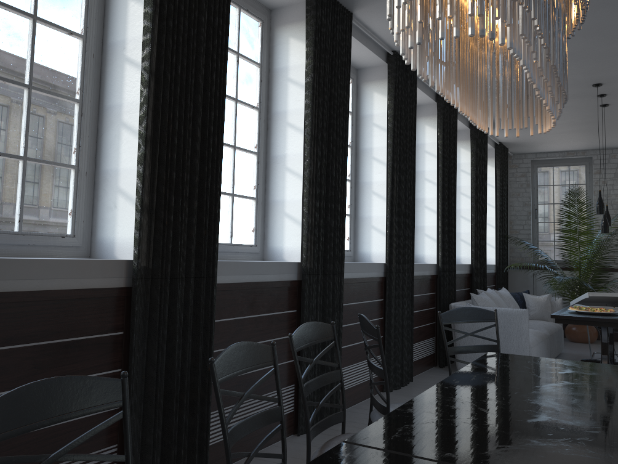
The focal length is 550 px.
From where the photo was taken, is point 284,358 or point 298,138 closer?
point 284,358

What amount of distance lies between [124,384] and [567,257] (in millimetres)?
9028

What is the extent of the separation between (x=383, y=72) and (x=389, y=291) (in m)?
2.18

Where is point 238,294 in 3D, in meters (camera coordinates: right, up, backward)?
(-0.44, -0.38, -3.38)

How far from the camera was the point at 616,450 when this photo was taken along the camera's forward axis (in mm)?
1645

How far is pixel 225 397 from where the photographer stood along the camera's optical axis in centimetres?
328

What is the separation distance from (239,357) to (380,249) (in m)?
3.65

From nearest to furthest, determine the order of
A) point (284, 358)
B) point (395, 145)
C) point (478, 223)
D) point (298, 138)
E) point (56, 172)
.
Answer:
point (56, 172) → point (284, 358) → point (298, 138) → point (395, 145) → point (478, 223)

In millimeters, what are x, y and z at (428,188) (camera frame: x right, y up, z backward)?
(1480, 541, -6728)

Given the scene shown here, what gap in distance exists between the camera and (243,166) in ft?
13.1

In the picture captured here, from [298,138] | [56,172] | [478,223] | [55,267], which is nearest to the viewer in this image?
[55,267]

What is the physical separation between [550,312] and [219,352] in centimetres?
600

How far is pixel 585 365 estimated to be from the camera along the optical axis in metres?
3.01

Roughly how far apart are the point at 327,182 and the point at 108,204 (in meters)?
1.85

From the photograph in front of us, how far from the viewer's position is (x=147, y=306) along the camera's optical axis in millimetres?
2679

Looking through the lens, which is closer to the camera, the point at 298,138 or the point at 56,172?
the point at 56,172

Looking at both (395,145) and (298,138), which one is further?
(395,145)

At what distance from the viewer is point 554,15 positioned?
142 cm

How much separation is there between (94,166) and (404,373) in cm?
376

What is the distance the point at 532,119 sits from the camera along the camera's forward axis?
1.88 meters

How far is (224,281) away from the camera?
3276 mm

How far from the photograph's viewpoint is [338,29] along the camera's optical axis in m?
4.31

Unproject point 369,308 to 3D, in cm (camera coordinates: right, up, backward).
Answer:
(55, -69, -500)
